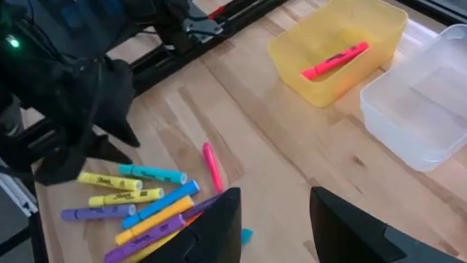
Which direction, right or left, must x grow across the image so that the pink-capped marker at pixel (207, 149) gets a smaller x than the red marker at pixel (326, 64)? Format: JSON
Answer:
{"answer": "right"}
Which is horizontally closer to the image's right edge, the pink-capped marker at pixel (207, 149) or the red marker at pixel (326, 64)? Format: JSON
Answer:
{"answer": "the red marker"}
